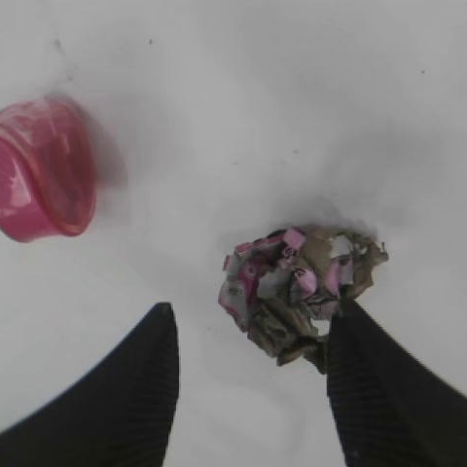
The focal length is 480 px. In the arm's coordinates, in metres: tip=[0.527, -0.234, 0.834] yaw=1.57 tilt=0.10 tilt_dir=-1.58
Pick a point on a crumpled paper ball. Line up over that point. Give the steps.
Crumpled paper ball: at (297, 282)
Going straight down, the gripper lands at: (257, 254)
Gap right in the picture ≈ 0.013 m
Gap up in the picture ≈ -0.008 m
Picture right, in the arm's axes = (cos(yaw), sin(yaw)) = (cos(1.57), sin(1.57)) = (0.001, 1.000)
Picture up, in the arm's axes = (-sin(yaw), cos(yaw)) = (-1.000, 0.001)
Move = gap right * picture right + gap up * picture up = 0.013 * (0.001, 1.000) + (-0.008) * (-1.000, 0.001) = (0.008, 0.013) m
New position = tip + move = (0.527, -0.234) + (0.008, 0.013) = (0.535, -0.221) m
Distance to move = sqrt(0.008^2 + 0.013^2) = 0.015 m
Lined up before the move (within 0.02 m)? 0.015 < 0.02, so yes
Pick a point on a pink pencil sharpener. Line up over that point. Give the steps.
Pink pencil sharpener: at (32, 179)
Going straight down, the gripper lands at: (257, 254)
Gap right in the picture ≈ -0.058 m
Gap up in the picture ≈ 0.029 m
Picture right, in the arm's axes = (cos(yaw), sin(yaw)) = (cos(1.57), sin(1.57)) = (0.001, 1.000)
Picture up, in the arm's axes = (-sin(yaw), cos(yaw)) = (-1.000, 0.001)
Move = gap right * picture right + gap up * picture up = -0.058 * (0.001, 1.000) + 0.029 * (-1.000, 0.001) = (-0.029, -0.058) m
New position = tip + move = (0.527, -0.234) + (-0.029, -0.058) = (0.498, -0.292) m
Distance to move = sqrt((-0.029)^2 + (-0.058)^2) = 0.065 m
Lined up before the move (within 0.02 m)? 0.065 >= 0.02, so no
